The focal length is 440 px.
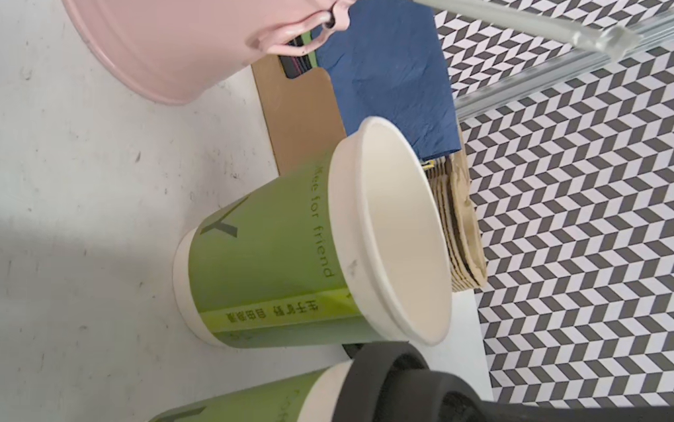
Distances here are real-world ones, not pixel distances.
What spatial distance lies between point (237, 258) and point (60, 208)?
0.073 m

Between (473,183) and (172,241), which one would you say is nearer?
(172,241)

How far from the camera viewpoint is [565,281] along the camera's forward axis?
813 millimetres

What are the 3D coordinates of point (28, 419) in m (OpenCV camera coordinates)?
(-0.102, 0.065, 0.138)

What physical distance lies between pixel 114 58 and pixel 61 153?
0.054 m

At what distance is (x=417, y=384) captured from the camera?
12.4cm

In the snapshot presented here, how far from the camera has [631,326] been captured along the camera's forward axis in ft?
2.450

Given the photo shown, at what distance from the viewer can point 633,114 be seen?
0.780m

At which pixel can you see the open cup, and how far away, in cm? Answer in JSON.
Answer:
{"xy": [273, 258], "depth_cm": 18.2}

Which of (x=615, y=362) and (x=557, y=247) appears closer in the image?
(x=615, y=362)

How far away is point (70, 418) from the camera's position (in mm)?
149

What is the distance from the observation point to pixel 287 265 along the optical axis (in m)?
0.179

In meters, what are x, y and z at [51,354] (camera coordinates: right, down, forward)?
(-0.101, 0.048, 0.149)

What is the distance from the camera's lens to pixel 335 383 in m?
0.127

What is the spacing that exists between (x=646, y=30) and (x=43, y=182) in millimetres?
878

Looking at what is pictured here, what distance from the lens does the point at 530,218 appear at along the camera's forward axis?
851mm

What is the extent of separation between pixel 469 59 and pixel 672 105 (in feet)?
1.028

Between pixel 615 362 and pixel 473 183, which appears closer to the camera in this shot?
pixel 615 362
